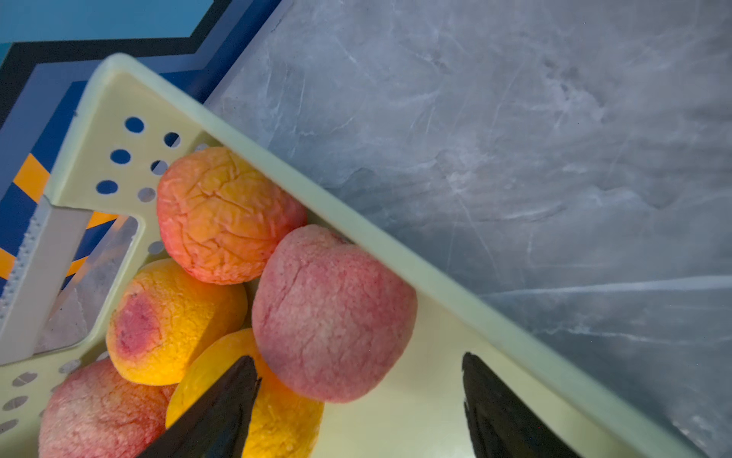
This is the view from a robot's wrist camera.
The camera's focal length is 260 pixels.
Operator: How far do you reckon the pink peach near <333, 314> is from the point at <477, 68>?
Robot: They're about 13.2 cm apart.
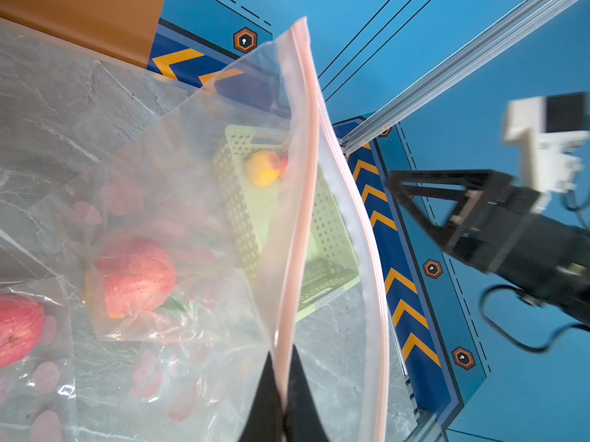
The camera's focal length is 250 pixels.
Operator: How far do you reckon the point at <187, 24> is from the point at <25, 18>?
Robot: They're about 21.4 cm apart.
